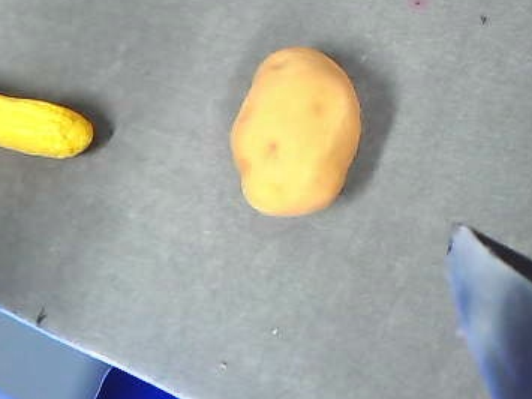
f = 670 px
1. How far is the potato at (294, 131) laterally from where the fingertips are? No need to be exact. Don't use digits.
four centimetres to the right
2. Distance from the jaw tips to the potato at (294, 131) along the approach axis? No need to be exact. Don't use digits.
nineteen centimetres
